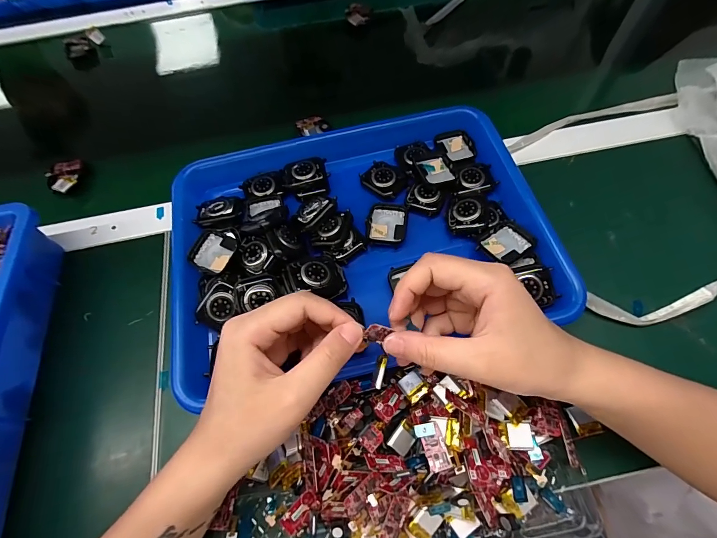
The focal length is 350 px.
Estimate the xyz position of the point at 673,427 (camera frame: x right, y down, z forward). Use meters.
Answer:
(0.177, 0.089, 0.197)

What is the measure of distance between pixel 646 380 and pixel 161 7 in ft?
2.64

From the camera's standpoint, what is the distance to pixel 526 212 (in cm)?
31.9

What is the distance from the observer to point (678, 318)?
0.30 m

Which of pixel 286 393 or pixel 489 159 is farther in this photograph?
pixel 489 159

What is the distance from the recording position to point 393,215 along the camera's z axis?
1.111 feet

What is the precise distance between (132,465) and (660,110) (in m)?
0.65

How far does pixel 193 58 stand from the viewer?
1639 mm

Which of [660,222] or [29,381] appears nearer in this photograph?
[29,381]

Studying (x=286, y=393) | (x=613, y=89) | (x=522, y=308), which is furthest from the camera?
(x=613, y=89)

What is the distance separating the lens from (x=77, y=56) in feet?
1.79

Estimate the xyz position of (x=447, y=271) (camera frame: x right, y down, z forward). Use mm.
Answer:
(52, 2, 204)

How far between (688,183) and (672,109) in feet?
0.33

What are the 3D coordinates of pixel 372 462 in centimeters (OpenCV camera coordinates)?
(0.9, 12.7, 23.1)

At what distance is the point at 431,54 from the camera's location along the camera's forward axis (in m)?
0.80

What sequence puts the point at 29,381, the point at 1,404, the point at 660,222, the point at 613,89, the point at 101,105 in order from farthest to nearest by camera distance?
1. the point at 101,105
2. the point at 613,89
3. the point at 660,222
4. the point at 29,381
5. the point at 1,404

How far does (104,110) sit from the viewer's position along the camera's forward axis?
1306 mm

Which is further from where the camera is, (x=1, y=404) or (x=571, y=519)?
(x=1, y=404)

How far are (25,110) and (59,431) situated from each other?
1300mm

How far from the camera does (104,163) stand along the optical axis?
132.5cm

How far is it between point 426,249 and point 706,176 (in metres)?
0.31

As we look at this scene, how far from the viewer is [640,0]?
0.71 metres

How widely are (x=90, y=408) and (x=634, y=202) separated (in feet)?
1.90
